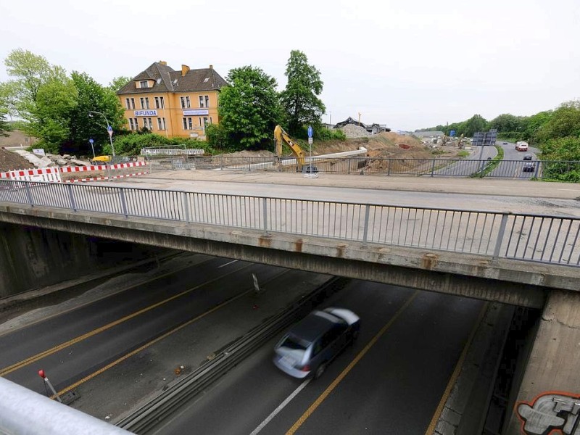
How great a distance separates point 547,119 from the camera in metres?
69.6

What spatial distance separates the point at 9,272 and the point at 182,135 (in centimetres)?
3956

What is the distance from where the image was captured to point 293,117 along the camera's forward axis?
47.4 m

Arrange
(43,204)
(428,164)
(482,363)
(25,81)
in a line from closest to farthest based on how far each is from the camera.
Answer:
(482,363) → (43,204) → (428,164) → (25,81)

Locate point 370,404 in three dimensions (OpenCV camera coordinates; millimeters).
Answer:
(2186, 5094, 8211)

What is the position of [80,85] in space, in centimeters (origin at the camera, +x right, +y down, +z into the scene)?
(-3021, -1911, 4347)

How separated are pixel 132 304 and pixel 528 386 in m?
13.7

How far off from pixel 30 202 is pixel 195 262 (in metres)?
8.13

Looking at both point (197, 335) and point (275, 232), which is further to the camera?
point (197, 335)

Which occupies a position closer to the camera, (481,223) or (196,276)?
(481,223)

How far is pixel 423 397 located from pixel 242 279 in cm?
937

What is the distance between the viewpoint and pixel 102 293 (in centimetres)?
1412

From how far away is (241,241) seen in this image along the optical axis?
7.93 metres

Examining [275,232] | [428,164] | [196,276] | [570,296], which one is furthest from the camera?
[428,164]

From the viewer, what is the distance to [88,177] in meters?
20.6

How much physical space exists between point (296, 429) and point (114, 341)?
7.19 meters

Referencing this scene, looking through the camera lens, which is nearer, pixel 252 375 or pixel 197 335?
pixel 252 375

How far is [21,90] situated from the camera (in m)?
43.6

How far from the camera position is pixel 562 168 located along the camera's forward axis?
1839 centimetres

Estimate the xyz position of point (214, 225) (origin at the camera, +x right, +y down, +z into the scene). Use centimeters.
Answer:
(-214, 22, 856)

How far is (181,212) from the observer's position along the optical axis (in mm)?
9289

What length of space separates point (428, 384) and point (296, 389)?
3857mm

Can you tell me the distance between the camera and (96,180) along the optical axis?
56.0ft
